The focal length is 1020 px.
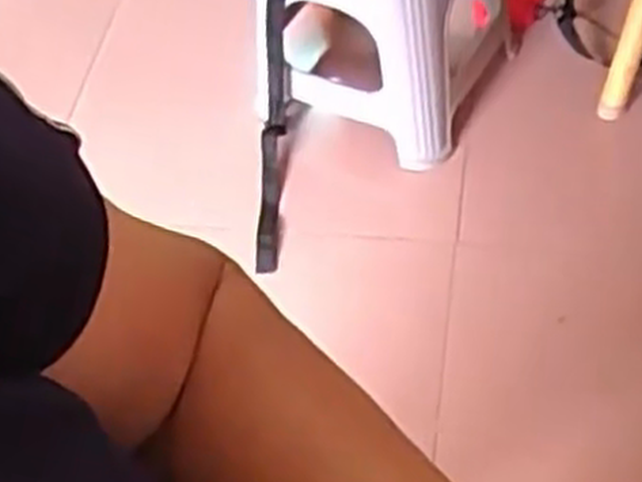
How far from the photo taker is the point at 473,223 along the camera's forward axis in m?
1.361

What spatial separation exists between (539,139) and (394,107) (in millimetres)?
220

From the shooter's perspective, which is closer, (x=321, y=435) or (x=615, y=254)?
(x=321, y=435)

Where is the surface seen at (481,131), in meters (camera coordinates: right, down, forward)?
(0.230, -0.157, 1.447)

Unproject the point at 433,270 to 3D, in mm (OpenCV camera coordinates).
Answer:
(152, 40, 1355)

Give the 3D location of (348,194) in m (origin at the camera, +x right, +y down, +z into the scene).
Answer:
(0.041, -0.066, 1.449)

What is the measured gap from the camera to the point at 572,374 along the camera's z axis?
129.3 cm

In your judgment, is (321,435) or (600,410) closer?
(321,435)

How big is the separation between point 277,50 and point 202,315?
105.2 centimetres

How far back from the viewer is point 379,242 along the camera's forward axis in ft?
4.545

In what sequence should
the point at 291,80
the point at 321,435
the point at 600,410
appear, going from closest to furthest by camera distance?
the point at 321,435 < the point at 600,410 < the point at 291,80

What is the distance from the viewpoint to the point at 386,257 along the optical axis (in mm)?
1382

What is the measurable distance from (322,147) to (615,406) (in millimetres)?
551

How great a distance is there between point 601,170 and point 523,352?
0.300m

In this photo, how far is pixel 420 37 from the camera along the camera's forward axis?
4.136 feet

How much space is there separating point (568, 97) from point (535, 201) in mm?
207

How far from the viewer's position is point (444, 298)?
4.414 ft

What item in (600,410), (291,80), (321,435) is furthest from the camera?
(291,80)

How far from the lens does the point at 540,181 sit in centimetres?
139.8

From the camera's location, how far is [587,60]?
1533mm

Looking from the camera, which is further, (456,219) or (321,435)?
(456,219)

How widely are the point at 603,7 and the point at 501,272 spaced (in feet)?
1.803

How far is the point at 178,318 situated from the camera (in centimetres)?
34.5
